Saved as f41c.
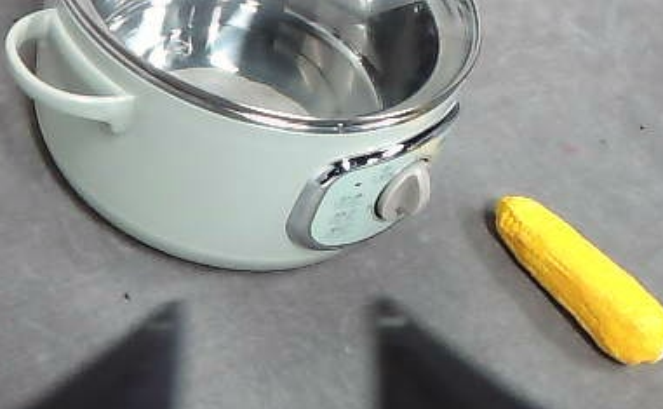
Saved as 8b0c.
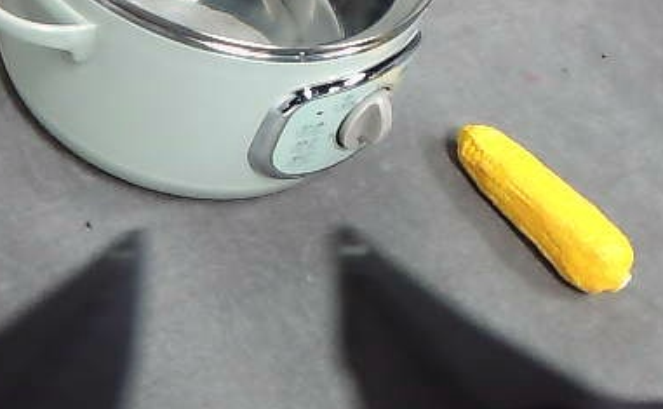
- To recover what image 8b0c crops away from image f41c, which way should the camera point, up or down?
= up
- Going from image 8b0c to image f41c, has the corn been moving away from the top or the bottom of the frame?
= the top
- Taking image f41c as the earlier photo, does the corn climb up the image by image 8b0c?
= yes
